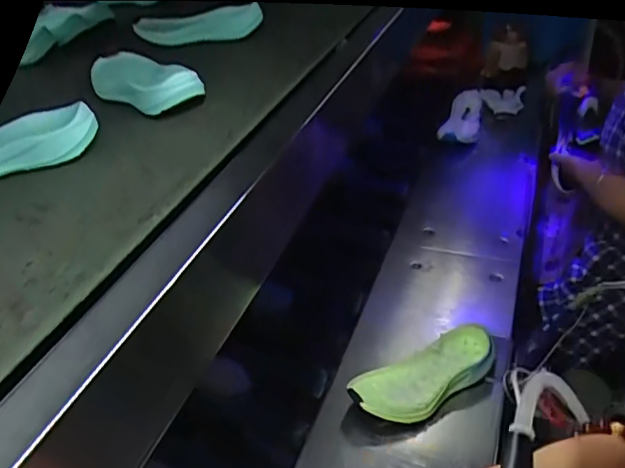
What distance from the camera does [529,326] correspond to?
1153 mm

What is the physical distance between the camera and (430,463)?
2.343 feet

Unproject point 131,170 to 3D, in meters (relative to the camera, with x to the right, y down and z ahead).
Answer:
(-0.176, -0.062, 0.538)

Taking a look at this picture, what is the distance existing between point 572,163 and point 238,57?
0.645 m

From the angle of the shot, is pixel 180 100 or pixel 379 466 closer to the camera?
pixel 180 100

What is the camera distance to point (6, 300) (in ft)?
1.268

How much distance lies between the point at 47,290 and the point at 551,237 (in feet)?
3.584

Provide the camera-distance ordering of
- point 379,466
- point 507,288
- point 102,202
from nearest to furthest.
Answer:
point 102,202, point 379,466, point 507,288

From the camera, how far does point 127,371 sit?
0.836 m

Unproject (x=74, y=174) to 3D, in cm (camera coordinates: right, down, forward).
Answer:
(-23.7, -5.9, 55.0)

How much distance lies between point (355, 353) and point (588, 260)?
50.7 centimetres

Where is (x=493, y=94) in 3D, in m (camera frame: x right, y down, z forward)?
(0.510, -0.392, 1.555)

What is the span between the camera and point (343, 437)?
2.502 ft

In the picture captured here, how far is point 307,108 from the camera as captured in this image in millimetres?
953

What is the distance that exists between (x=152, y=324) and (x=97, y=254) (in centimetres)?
44.7

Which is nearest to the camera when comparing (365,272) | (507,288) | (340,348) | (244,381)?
(244,381)

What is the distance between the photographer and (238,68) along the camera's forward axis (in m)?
0.955

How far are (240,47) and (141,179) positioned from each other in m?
0.475

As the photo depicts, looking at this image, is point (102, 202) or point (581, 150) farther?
point (581, 150)

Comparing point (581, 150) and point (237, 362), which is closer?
point (237, 362)

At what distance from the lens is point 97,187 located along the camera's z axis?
0.523 meters

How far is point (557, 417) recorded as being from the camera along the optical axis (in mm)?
817

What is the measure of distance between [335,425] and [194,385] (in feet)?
0.797
